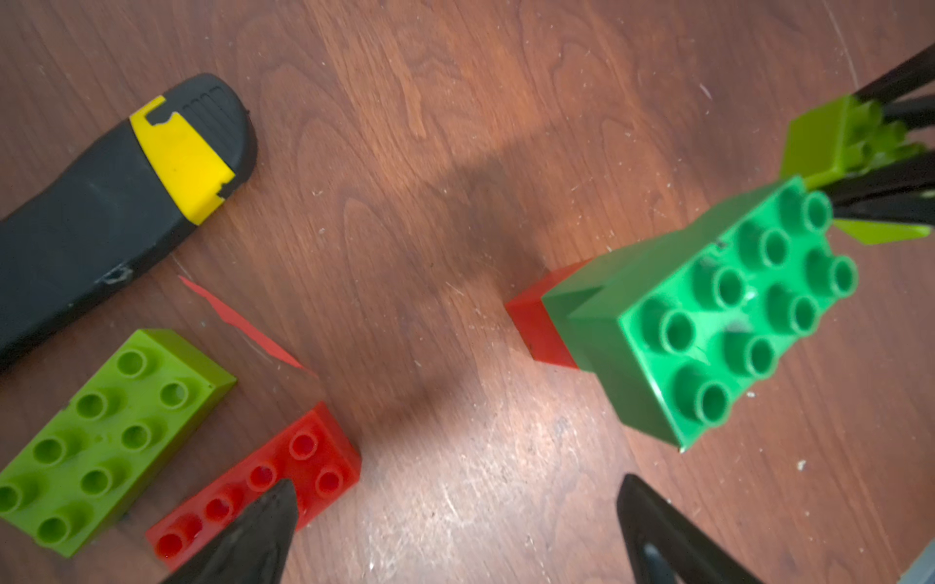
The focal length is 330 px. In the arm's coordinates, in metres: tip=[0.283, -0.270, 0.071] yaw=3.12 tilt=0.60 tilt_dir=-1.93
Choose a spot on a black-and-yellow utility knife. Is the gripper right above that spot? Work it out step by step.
Black-and-yellow utility knife: at (160, 171)
Going straight down, the gripper lands at: (432, 429)
Offset right in the picture ≈ -0.103 m
Offset up in the picture ≈ 0.096 m
Picture right, in the arm's axes = (cos(yaw), sin(yaw)) = (cos(3.12), sin(3.12)) = (-1.000, 0.022)
Picture up, in the arm's axes = (-sin(yaw), cos(yaw)) = (-0.022, -1.000)
Move = offset right * picture right + offset up * picture up = -0.103 * (-1.000, 0.022) + 0.096 * (-0.022, -1.000) = (0.101, -0.098) m
Goal = tip + move = (0.283, -0.270) + (0.101, -0.098) = (0.384, -0.368) m
Distance to move = sqrt(0.101^2 + (-0.098)^2) = 0.141 m
Lined up (within 0.02 m)? 0.141 >= 0.02, so no
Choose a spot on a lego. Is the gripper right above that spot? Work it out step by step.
Lego: at (89, 463)
Going straight down, the gripper lands at: (432, 429)
Offset right in the picture ≈ -0.116 m
Offset up in the picture ≈ 0.001 m
Picture right, in the arm's axes = (cos(yaw), sin(yaw)) = (cos(3.12), sin(3.12)) = (-1.000, 0.022)
Picture up, in the arm's axes = (-sin(yaw), cos(yaw)) = (-0.022, -1.000)
Move = offset right * picture right + offset up * picture up = -0.116 * (-1.000, 0.022) + 0.001 * (-0.022, -1.000) = (0.116, -0.004) m
Goal = tip + move = (0.283, -0.270) + (0.116, -0.004) = (0.399, -0.274) m
Distance to move = sqrt(0.116^2 + (-0.004)^2) = 0.116 m
Lined up (within 0.02 m)? 0.116 >= 0.02, so no
